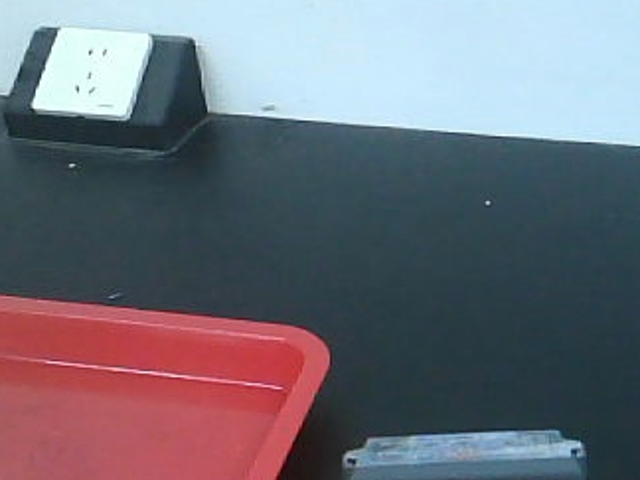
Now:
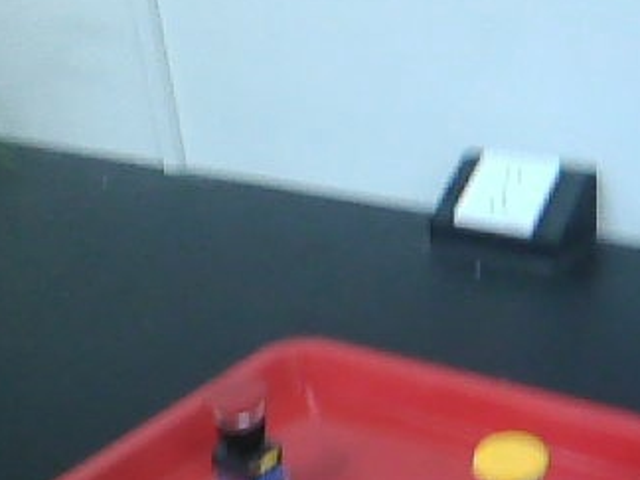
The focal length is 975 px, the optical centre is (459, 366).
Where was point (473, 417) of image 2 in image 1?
[75, 346]
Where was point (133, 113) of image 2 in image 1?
out of view
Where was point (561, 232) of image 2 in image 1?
[163, 108]
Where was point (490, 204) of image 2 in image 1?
[75, 86]
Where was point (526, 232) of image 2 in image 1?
[121, 112]
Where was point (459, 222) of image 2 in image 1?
[39, 108]
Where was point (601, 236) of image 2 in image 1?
[211, 106]
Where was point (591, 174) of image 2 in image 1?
[189, 43]
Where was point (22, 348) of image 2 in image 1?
out of view
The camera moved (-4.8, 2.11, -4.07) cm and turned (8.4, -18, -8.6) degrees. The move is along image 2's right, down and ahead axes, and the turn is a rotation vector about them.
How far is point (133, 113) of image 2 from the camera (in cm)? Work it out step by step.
In image 1: out of view, so can't triangulate
Depth by eye ≈ 125.4 cm
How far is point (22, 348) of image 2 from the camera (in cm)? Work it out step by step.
In image 1: out of view, so can't triangulate
Depth by eye ≈ 81.4 cm
